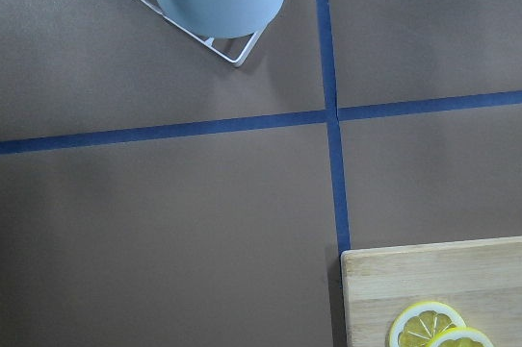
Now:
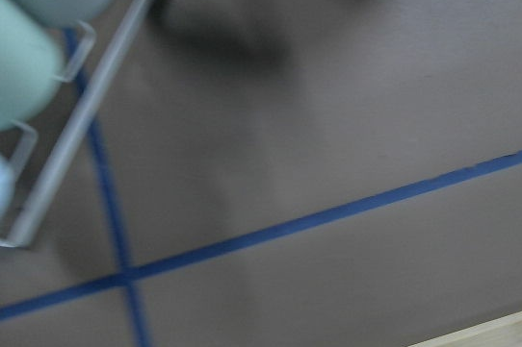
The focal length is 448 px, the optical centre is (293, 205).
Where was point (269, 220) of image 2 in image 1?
[474, 88]
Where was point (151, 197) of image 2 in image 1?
[366, 43]
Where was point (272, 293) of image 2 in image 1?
[463, 157]
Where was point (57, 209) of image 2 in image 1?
[274, 37]
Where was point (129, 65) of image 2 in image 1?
out of view
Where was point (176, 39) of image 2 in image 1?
out of view
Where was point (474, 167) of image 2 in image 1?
out of view
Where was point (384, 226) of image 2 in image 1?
out of view
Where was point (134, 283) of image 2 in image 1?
[336, 122]
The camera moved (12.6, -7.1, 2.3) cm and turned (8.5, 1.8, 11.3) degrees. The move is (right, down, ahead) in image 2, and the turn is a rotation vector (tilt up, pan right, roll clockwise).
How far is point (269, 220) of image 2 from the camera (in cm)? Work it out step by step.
Same point in image 1: (474, 88)
Lens distortion: small
With the camera's turn undone = (474, 88) rotated by (-8.5, -1.8, -11.3) degrees = (434, 127)
Disparity in x = 434 - 269 = 165 px
Pixels from centre = 434 - 293 = 141 px
Depth = (focal length * move right - pixels from centre * move ahead) / disparity = (448 * 12.6 - 141 * 2.3) / 165 = (5644.8 - 324.3) / 165 = 5320.5 / 165 = 32.2 cm
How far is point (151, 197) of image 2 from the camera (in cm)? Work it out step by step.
Same point in image 1: (366, 43)
Lens distortion: small
With the camera's turn undone = (366, 43) rotated by (-8.5, -1.8, -11.3) degrees = (324, 106)
Disparity in x = 324 - 151 = 173 px
Pixels from centre = 324 - 293 = 31 px
Depth = (focal length * move right - pixels from centre * move ahead) / disparity = (448 * 12.6 - 31 * 2.3) / 173 = (5644.8 - 71.3) / 173 = 5573.5 / 173 = 32.2 cm
